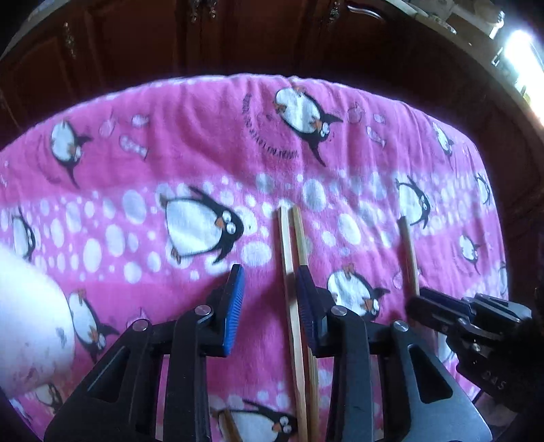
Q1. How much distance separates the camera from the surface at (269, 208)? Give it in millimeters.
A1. 145

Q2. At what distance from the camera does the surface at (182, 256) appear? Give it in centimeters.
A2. 12.3

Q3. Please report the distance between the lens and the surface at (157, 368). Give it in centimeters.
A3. 5.7

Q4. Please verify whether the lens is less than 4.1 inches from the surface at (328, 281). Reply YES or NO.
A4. NO

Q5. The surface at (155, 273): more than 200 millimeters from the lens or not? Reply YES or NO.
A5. NO

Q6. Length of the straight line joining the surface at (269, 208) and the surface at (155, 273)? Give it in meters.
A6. 0.088

